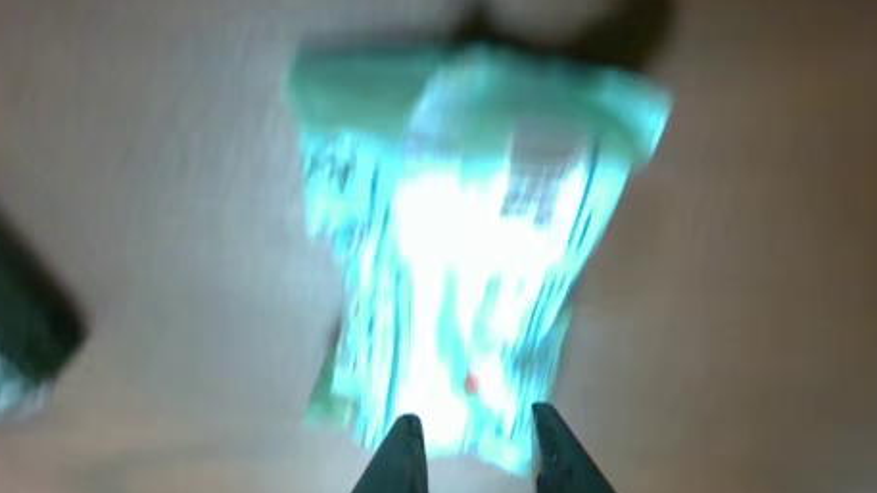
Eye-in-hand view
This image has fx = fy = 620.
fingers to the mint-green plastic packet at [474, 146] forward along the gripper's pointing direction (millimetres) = 41
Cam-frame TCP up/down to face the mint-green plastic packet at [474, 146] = up
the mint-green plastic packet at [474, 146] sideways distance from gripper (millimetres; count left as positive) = -3
